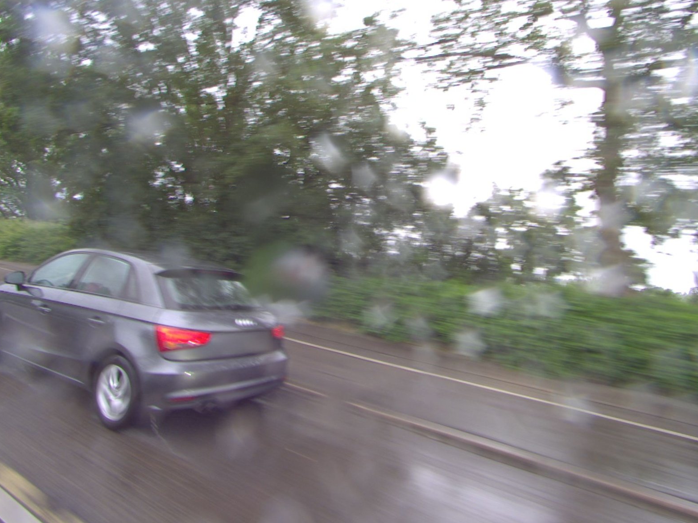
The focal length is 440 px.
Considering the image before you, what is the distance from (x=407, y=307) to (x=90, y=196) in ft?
48.9

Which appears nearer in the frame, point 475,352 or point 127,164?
point 475,352

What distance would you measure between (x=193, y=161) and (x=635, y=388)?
12.1 meters

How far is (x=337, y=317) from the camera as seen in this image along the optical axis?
33.1 ft

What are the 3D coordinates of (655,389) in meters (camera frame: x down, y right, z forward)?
(1.95, 4.87, 6.81)

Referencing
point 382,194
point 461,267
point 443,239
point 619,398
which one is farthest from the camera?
point 461,267

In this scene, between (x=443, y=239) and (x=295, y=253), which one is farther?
(x=295, y=253)

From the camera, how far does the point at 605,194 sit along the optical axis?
802 centimetres

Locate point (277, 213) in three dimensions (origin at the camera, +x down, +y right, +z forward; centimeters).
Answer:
(-134, -207, 1281)

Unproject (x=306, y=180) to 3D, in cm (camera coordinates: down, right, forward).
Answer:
(-289, -159, 1650)

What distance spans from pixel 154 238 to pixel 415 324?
30.3ft

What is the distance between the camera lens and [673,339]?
21.9ft

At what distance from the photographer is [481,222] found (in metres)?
13.9

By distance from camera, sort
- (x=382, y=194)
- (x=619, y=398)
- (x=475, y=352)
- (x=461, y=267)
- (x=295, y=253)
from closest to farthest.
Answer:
(x=619, y=398), (x=475, y=352), (x=295, y=253), (x=382, y=194), (x=461, y=267)

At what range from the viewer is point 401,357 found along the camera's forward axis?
7.81 m

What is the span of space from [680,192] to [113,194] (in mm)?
14846

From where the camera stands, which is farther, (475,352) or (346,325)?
(346,325)

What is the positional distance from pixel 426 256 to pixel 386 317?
7.24 ft

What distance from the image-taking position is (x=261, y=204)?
40.5 feet

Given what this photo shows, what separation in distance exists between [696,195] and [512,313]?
337cm

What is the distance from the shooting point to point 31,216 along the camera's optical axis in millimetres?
23973

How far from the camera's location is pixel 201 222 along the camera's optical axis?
1267 centimetres

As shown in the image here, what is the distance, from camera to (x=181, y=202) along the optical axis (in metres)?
13.4
